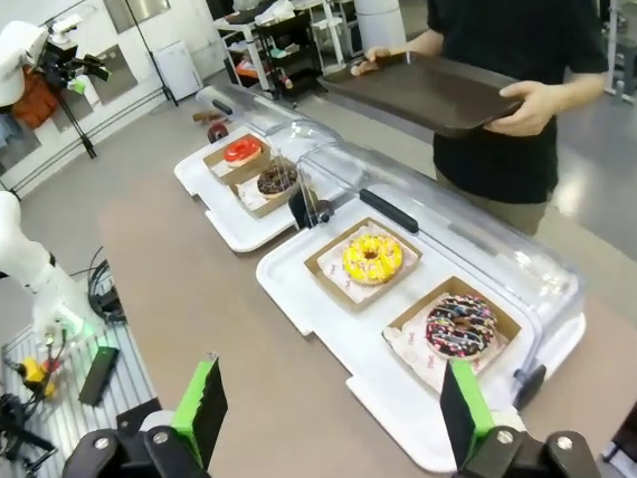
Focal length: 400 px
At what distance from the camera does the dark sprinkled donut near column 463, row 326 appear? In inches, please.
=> Roughly 19.9 inches.
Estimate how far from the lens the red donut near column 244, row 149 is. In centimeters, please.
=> About 96.3 centimeters from the camera.
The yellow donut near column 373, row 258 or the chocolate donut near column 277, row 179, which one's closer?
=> The yellow donut is nearer.
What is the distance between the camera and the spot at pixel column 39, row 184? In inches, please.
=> That's 141.3 inches.
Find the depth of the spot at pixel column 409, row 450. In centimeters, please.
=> Around 41.5 centimeters.
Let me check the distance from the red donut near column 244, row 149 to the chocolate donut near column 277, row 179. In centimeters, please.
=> Best guess: 18.5 centimeters.
